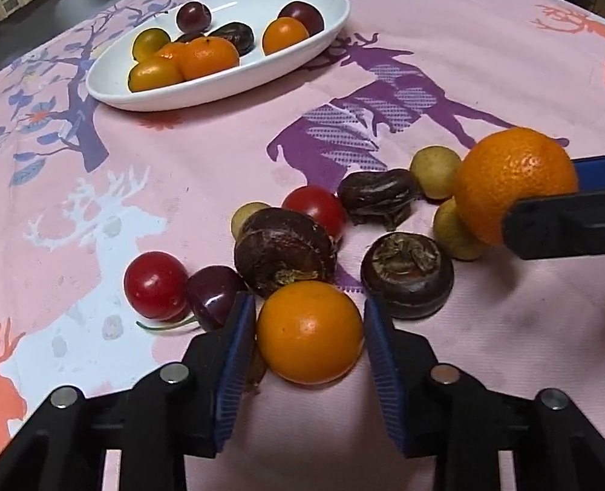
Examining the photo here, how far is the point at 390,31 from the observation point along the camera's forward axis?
29.6 centimetres

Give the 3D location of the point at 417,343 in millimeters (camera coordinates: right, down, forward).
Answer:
(30, 26, 92)

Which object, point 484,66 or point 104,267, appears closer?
point 104,267

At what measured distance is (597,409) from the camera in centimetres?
10.2

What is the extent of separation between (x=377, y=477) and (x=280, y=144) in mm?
182

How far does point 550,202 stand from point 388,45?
25.2cm

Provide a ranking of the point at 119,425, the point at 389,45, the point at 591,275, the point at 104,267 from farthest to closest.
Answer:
the point at 389,45
the point at 104,267
the point at 591,275
the point at 119,425

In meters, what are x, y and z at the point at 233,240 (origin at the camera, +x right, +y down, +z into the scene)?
(-0.034, -0.002, 0.181)

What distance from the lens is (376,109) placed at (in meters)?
0.227

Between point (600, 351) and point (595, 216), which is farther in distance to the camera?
point (600, 351)

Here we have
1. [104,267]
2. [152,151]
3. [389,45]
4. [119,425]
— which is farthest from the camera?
[389,45]

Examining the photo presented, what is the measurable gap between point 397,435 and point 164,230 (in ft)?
0.527

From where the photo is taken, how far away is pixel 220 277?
0.470 ft

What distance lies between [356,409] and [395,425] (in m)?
0.055

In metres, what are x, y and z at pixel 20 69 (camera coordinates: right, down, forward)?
(-0.467, -0.274, 0.427)

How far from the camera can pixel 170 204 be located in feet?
0.662

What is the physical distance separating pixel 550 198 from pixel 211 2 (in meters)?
0.431

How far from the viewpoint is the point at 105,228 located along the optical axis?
0.654 ft

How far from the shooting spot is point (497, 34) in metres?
0.272

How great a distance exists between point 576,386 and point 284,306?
120 mm

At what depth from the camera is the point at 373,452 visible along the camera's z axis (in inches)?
4.57

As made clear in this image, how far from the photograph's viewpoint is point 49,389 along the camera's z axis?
14.2 cm

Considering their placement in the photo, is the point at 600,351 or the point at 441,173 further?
the point at 441,173
